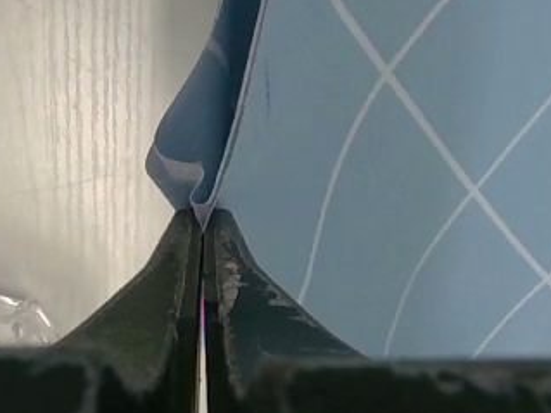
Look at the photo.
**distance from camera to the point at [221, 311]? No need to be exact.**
9 cm or so.

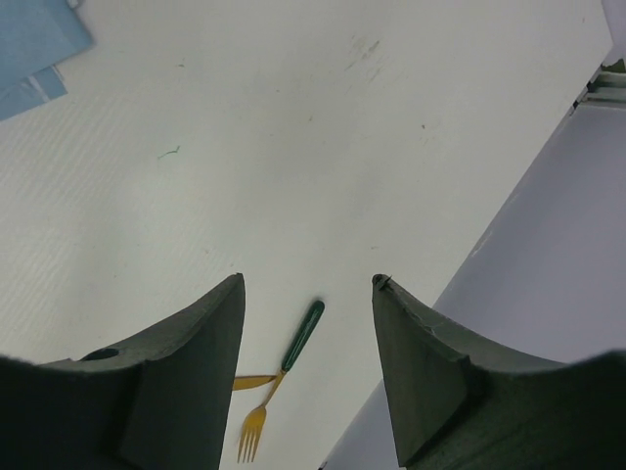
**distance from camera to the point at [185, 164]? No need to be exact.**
28 cm or so.

